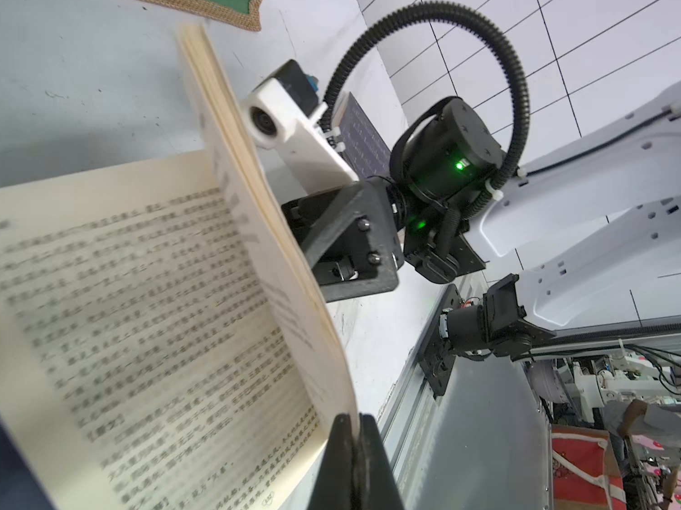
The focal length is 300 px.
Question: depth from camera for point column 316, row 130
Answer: The camera is 197 mm from point column 316, row 130.

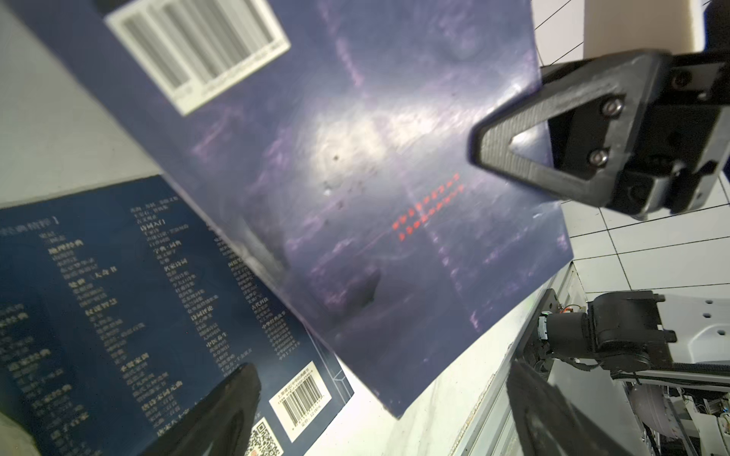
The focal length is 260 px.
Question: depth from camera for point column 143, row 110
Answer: The camera is 67 mm from point column 143, row 110.

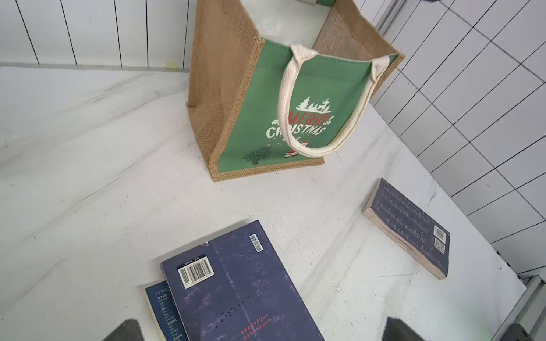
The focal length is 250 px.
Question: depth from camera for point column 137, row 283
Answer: The camera is 278 mm from point column 137, row 283.

